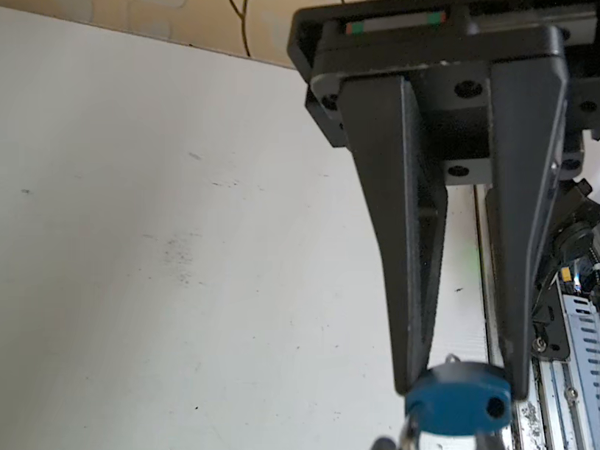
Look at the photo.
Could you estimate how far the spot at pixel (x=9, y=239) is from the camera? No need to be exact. 511 millimeters
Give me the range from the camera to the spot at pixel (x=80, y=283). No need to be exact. 487 millimeters
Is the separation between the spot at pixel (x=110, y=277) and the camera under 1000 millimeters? yes
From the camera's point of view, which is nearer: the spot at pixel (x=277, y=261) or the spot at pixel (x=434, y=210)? the spot at pixel (x=434, y=210)
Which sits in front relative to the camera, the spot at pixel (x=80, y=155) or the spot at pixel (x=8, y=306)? the spot at pixel (x=8, y=306)
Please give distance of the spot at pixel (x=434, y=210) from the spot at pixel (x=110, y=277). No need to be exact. 392 millimeters
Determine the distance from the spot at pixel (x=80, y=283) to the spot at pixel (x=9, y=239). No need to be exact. 74 millimeters
